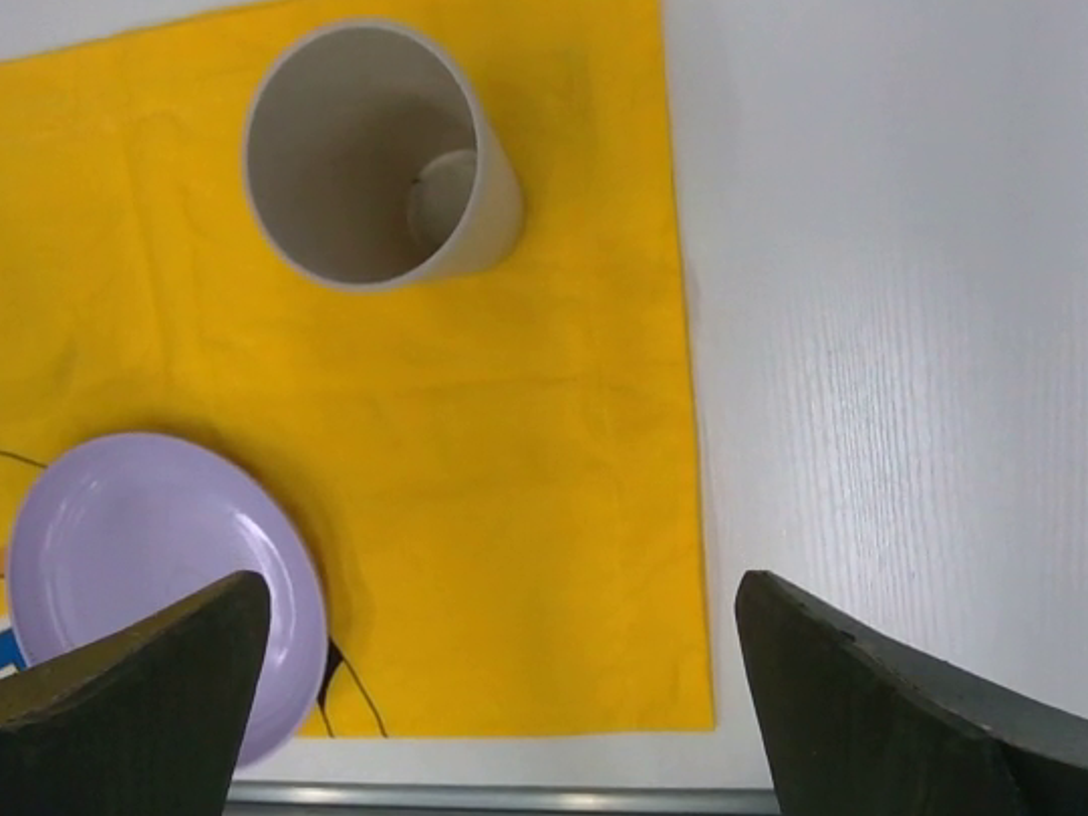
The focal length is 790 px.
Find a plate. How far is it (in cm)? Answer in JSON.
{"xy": [142, 516], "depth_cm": 44.6}
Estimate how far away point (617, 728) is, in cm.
41.2
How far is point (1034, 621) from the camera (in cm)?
36.2
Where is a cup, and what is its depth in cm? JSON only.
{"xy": [383, 188], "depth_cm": 35.9}
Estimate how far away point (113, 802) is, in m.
0.091
